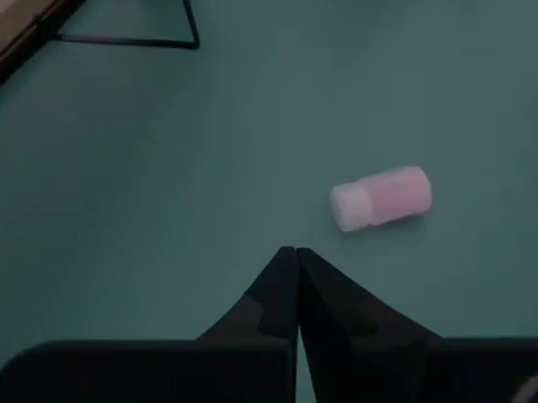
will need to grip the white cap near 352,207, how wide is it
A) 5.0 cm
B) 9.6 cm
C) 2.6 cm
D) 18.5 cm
C) 2.6 cm
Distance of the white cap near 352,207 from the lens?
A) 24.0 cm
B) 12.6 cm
A) 24.0 cm
